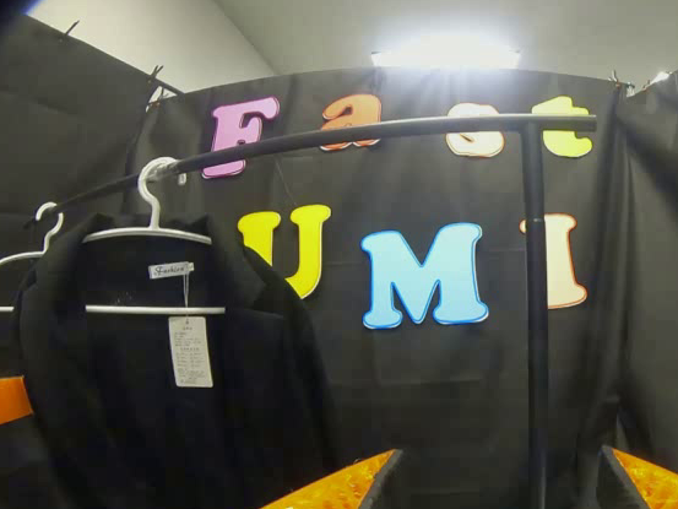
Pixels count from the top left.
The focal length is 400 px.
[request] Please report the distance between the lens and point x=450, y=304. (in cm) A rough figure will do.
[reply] It's roughly 100 cm from the lens.
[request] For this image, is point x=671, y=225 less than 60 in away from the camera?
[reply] yes
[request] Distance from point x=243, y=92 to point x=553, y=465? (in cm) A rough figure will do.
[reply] My estimate is 175 cm.
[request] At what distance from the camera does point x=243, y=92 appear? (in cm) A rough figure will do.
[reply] The camera is 135 cm from point x=243, y=92.
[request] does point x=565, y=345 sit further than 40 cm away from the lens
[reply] yes
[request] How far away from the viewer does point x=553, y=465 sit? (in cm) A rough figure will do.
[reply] 85 cm from the camera.
